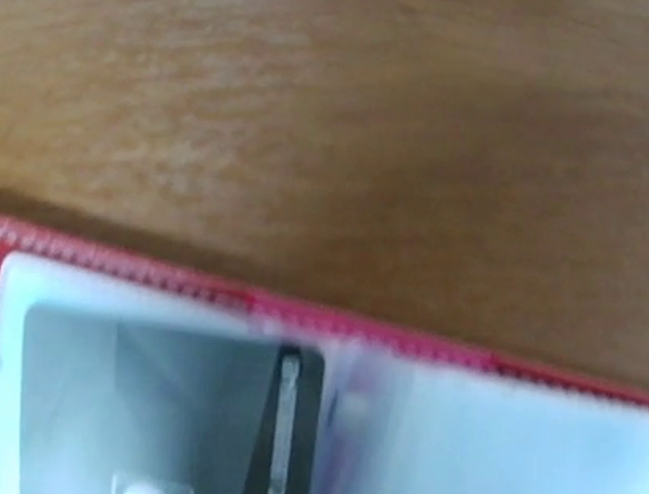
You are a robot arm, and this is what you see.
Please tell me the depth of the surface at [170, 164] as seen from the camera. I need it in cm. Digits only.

12.0

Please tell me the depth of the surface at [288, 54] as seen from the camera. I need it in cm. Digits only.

11.8

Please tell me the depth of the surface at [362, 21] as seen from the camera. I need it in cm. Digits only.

11.7

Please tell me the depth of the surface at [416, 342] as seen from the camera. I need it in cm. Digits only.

11.5

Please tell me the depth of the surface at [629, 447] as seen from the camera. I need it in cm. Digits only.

11.0

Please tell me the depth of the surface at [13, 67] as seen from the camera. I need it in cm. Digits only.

12.3

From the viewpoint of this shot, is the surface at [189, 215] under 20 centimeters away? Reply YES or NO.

YES

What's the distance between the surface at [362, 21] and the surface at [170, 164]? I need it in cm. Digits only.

4.4

